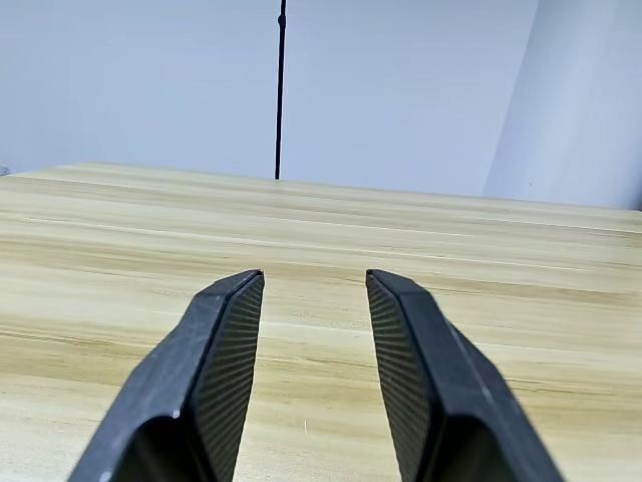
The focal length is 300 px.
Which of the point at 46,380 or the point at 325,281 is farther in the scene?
the point at 325,281

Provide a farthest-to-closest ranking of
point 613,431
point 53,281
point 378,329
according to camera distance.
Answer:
point 53,281, point 613,431, point 378,329

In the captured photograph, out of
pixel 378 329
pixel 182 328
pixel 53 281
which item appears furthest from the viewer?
pixel 53 281

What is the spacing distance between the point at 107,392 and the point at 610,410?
0.349m

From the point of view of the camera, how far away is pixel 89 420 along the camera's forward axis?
18.2 centimetres

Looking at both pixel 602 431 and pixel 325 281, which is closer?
pixel 602 431

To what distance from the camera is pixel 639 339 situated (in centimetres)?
29.7

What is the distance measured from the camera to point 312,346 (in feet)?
0.829

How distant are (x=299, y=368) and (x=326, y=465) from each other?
0.073 metres

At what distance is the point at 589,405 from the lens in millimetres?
218

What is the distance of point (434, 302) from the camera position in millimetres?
70

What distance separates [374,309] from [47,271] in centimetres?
39.8

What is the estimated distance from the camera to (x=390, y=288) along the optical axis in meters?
0.077

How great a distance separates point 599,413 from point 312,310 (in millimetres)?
232

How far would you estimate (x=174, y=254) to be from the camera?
1.283 feet

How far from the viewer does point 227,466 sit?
66 millimetres

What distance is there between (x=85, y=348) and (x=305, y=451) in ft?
0.606

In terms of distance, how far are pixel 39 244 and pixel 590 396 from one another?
60.1cm

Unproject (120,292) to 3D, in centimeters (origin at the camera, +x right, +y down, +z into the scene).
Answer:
(-20.2, 3.5, 30.8)

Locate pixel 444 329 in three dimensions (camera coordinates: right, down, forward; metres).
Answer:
(0.026, 0.015, 0.064)

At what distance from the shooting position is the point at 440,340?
6.2cm

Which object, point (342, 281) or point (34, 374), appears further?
point (342, 281)

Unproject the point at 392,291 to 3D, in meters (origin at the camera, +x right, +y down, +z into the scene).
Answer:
(0.018, 0.008, 0.076)
